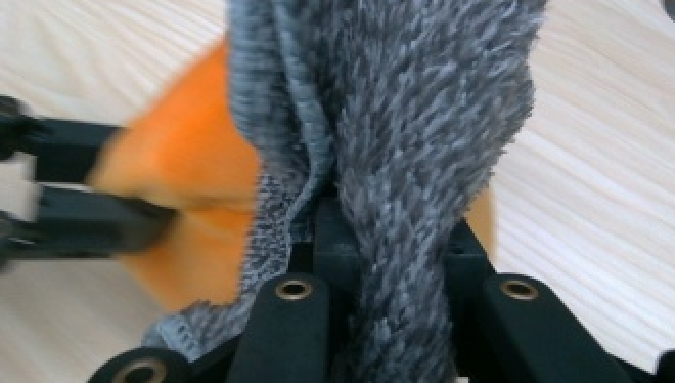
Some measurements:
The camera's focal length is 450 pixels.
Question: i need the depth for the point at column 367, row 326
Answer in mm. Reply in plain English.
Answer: The point at column 367, row 326 has a depth from the camera of 77mm.

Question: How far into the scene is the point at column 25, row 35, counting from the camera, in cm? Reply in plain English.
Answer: From where the picture was taken, the point at column 25, row 35 is about 26.1cm away.

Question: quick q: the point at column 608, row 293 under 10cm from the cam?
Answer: No

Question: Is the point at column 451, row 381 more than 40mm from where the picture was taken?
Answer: Yes

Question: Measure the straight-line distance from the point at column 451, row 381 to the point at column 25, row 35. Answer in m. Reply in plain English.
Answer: The estimated distance from the point at column 25, row 35 to the point at column 451, row 381 is 0.301m.

